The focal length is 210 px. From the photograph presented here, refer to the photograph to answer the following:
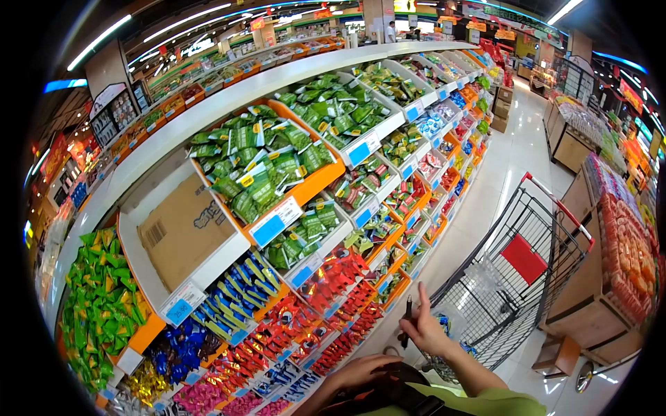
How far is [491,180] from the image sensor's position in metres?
1.969

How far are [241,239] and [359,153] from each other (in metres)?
0.264

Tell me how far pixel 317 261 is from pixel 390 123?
0.356 m

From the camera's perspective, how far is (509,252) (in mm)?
861

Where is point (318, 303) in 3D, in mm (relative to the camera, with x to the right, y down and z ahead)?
(-87, 276, 561)

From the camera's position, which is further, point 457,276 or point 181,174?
point 457,276

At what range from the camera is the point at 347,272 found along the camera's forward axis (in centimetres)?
61.6

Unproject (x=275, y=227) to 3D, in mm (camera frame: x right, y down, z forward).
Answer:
(-118, 32, 324)

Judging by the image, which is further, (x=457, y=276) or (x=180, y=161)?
(x=457, y=276)

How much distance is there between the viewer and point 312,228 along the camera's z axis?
0.484 m

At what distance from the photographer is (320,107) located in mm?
411

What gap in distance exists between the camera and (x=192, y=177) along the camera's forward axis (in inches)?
14.51

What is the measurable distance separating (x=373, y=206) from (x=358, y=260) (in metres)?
0.180

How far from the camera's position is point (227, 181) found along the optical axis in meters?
0.280

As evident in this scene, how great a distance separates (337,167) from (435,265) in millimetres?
1502

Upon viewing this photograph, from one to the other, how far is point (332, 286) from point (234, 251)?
14.34 inches

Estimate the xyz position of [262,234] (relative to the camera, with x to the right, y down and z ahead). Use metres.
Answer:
(-0.136, 0.042, 0.312)

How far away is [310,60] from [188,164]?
42.8cm

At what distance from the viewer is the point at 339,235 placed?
51.6 centimetres

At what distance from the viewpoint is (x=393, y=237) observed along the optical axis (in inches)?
29.28
